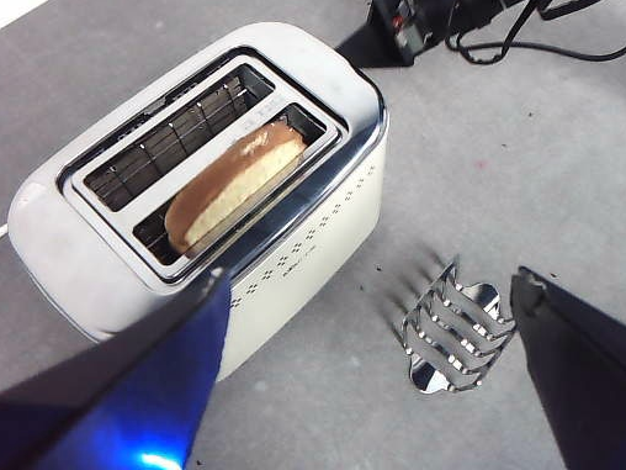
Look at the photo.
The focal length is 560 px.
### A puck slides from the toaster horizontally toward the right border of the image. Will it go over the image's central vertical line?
yes

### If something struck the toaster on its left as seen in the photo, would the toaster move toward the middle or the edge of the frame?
the middle

